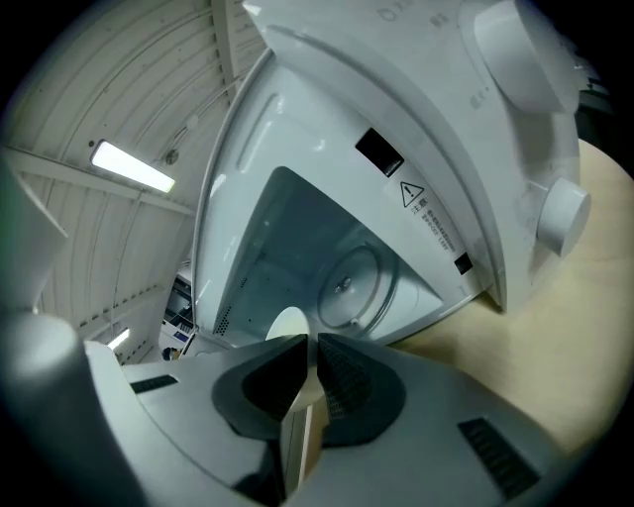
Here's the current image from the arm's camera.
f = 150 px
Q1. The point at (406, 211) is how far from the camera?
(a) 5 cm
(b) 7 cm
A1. (b)

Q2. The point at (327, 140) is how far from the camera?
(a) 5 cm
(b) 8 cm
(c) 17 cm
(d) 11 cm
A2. (a)

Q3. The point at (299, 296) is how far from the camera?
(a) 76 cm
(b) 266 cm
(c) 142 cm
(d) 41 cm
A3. (d)

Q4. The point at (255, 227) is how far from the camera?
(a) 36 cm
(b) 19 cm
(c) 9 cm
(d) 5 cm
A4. (c)

